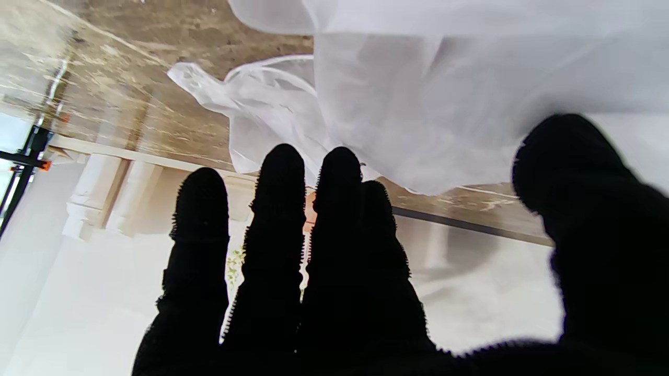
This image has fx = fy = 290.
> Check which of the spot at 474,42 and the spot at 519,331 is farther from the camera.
The spot at 519,331 is farther.
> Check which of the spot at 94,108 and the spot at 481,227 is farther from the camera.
The spot at 481,227 is farther.
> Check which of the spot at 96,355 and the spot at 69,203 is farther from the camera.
The spot at 69,203 is farther.
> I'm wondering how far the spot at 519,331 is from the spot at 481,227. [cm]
It comes to 17.8 centimeters.
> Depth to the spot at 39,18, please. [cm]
I'd say 12.3 centimeters.
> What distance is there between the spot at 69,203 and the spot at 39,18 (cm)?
63.6 centimeters or so.
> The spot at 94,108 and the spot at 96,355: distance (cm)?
They're about 49.4 centimeters apart.
